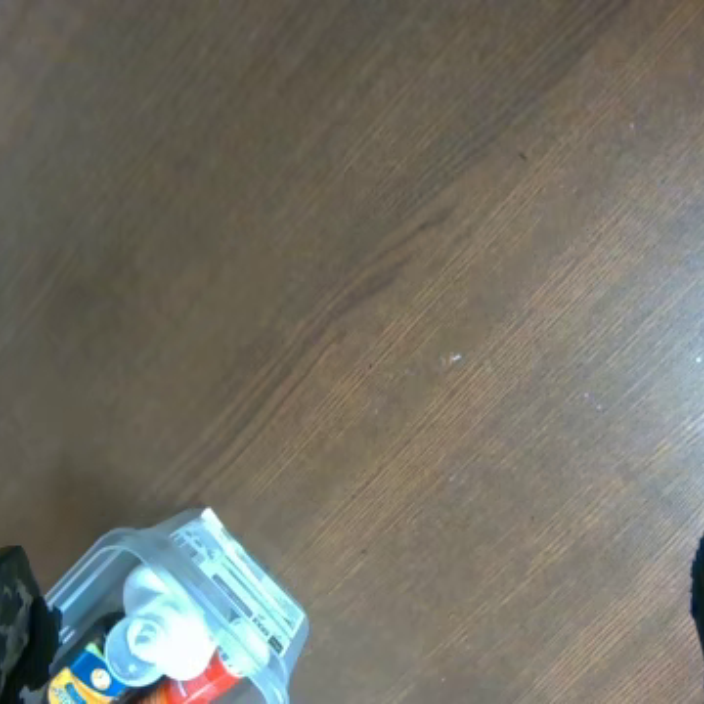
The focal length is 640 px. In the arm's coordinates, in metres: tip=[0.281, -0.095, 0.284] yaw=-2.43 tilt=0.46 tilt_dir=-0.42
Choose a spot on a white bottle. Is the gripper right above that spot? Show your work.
White bottle: at (159, 644)
Spot straight below the gripper: (441, 400)
Error right in the picture ~ -0.149 m
Error up in the picture ~ -0.133 m
Picture right, in the arm's axes = (cos(yaw), sin(yaw)) = (cos(-2.43), sin(-2.43)) = (-0.757, -0.653)
Picture up, in the arm's axes = (-sin(yaw), cos(yaw)) = (0.653, -0.757)
Move = error right * picture right + error up * picture up = -0.149 * (-0.757, -0.653) + (-0.133) * (0.653, -0.757) = (0.026, 0.198) m
Target = tip + move = (0.281, -0.095) + (0.026, 0.198) = (0.307, 0.103) m
Distance to move = sqrt(0.026**2 + 0.198**2) = 0.200 m
Lined up (within 0.02 m)? 0.200 >= 0.02, so no
